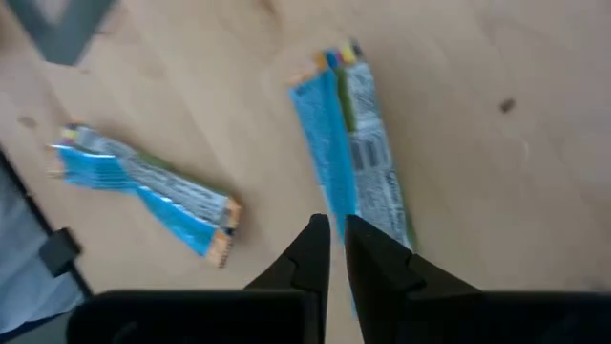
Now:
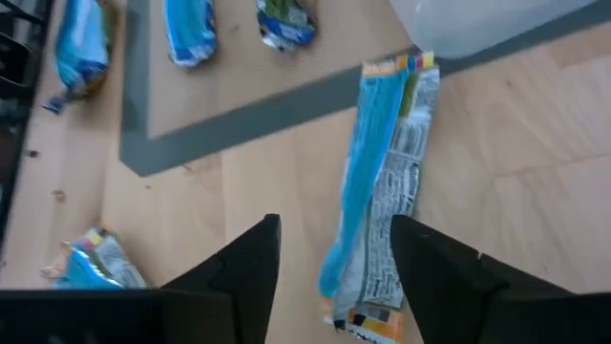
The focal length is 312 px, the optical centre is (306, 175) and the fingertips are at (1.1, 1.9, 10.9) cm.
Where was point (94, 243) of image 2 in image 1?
[71, 137]
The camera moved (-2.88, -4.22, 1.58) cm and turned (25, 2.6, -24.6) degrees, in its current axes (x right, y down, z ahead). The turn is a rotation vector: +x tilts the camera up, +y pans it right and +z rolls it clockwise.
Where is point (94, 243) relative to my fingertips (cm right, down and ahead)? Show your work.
Same point in image 1: (71, 137)
Lens distortion: small
Without the rotation = (71, 137) rotated by (-25, -2.6, 24.6) degrees = (64, 172)
Disparity in y = 172 - 243 = -71 px
Pixels from centre = 172 - 175 = -3 px
Depth = (focal length · move down - pixels from centre · move ahead) / disparity = (312 · (-4.22) - (-3) · 1.58) / (-71) = (-1316.64 - (-4.74)) / (-71) = -1311.9 / (-71) = 18.5 cm
Right of the camera ≈ -12.8 cm
Down from the camera ≈ 4.1 cm
Offset = (right, down, depth) - fingertips = (-12.8, 4.1, 18.5) - (1.1, 1.9, 10.9) = (-13.9, 2.2, 7.6) cm
If I closed now, would that point be between the fingertips? no
